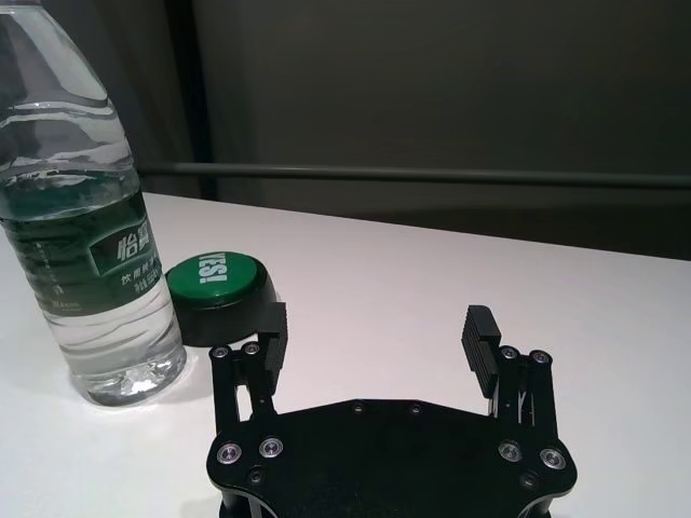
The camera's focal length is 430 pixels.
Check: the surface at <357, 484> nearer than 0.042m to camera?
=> No
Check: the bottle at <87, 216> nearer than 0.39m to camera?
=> Yes
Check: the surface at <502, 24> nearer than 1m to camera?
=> Yes
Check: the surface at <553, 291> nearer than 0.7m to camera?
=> Yes
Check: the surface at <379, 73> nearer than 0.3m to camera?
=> No
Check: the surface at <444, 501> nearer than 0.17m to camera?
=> Yes
